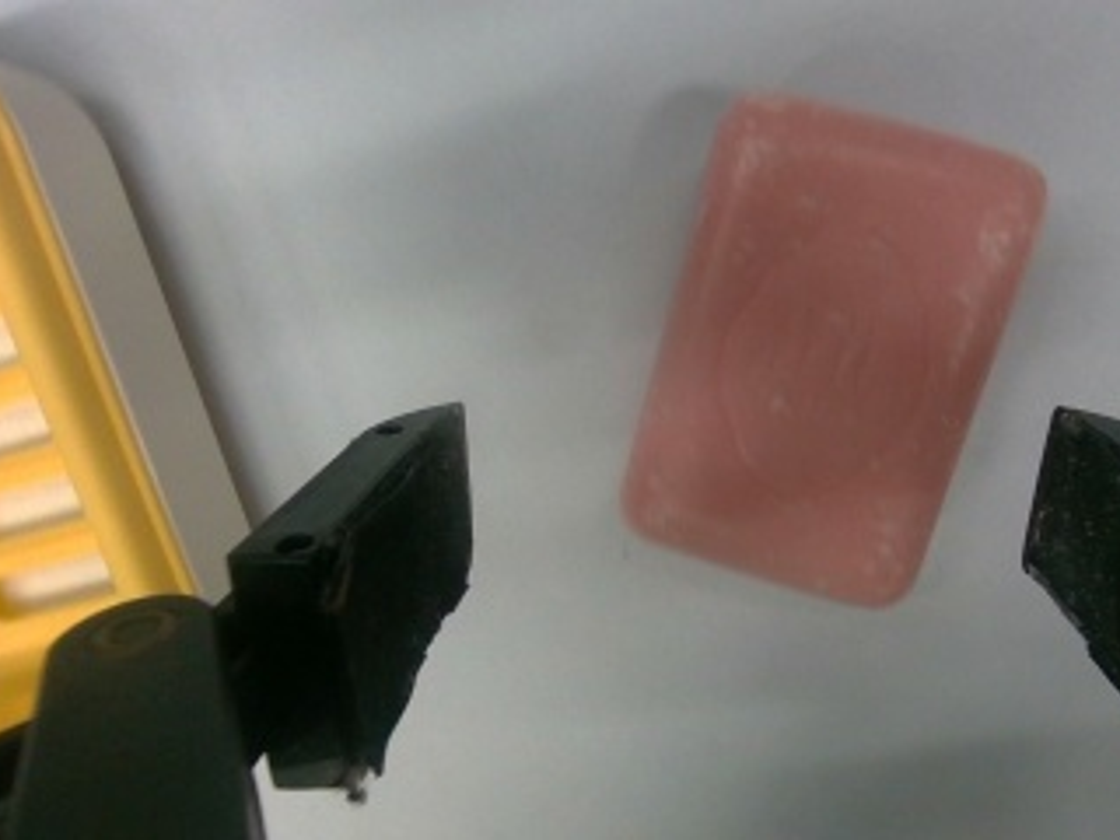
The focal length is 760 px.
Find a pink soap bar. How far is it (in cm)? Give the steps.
Pixel: (869, 225)
Edge pixels: (757, 571), (895, 123)
Apparent size = √((895 - 757)² + (571 - 123)²) = 469 px
Real size ≈ 7.4 cm
Depth = focal length × real size / apparent size = 760 × 7.4 / 469 = 12.0 cm
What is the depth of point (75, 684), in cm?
5.6
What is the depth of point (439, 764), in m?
0.176
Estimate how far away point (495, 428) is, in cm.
15.9
